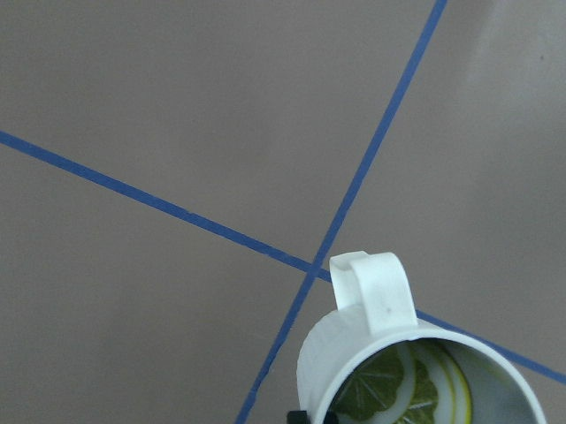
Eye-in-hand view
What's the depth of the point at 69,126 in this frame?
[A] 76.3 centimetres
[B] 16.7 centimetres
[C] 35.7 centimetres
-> C
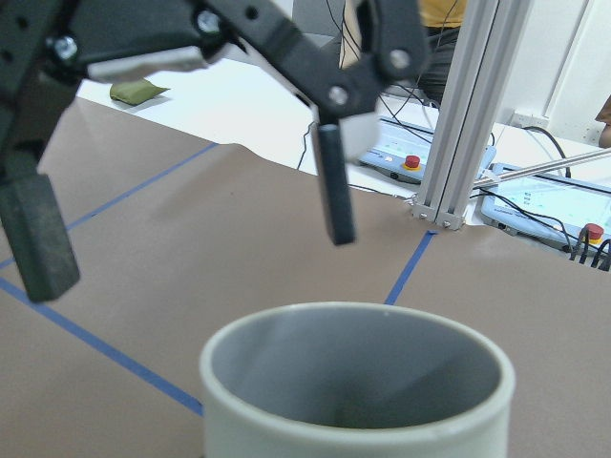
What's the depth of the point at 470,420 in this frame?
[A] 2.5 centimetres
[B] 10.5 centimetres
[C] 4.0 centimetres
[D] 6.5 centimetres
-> B
